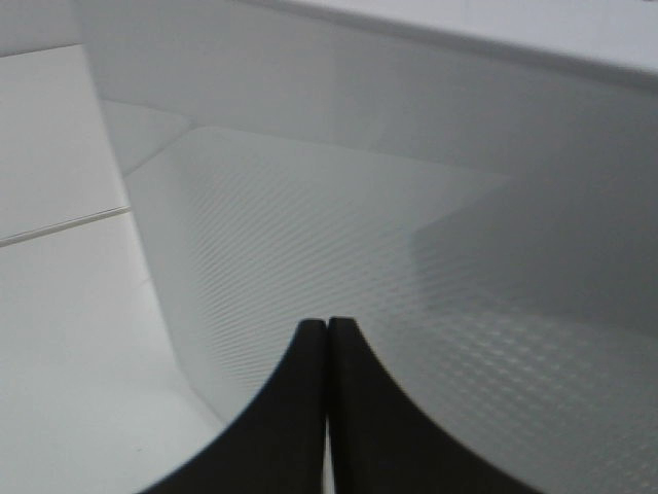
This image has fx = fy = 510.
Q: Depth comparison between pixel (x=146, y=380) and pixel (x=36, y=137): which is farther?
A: Pixel (x=36, y=137).
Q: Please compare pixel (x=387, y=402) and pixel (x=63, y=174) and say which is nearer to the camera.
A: Pixel (x=387, y=402).
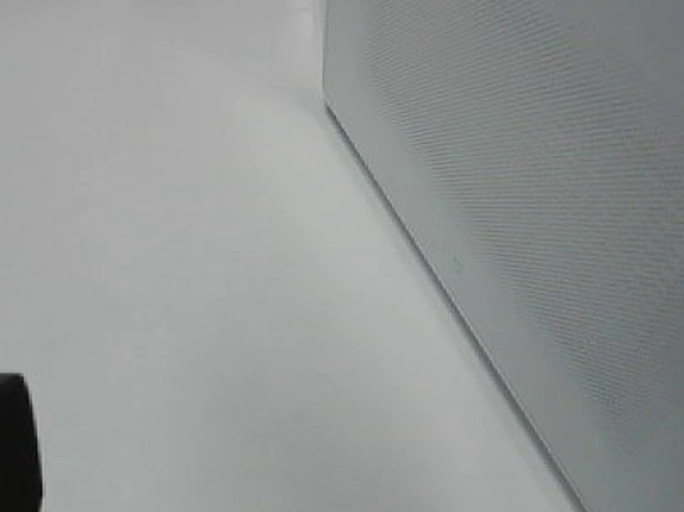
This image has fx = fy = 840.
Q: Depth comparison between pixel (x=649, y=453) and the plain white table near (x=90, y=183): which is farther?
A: The plain white table near (x=90, y=183).
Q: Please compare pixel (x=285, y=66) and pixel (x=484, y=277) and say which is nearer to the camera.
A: Pixel (x=484, y=277).
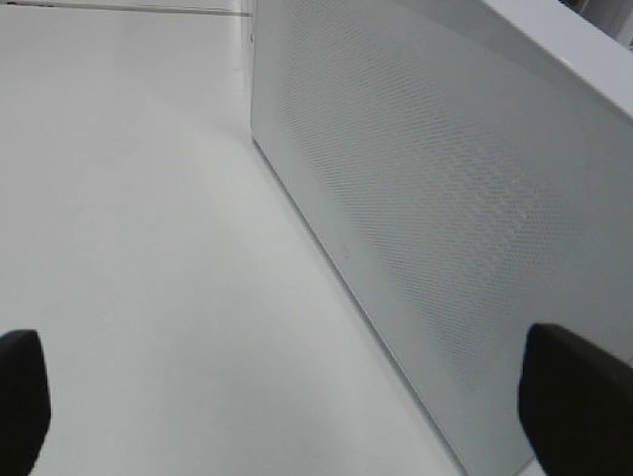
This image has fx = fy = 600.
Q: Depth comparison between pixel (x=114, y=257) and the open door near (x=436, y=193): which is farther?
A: Pixel (x=114, y=257).
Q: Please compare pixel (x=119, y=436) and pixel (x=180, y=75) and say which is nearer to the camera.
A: Pixel (x=119, y=436).
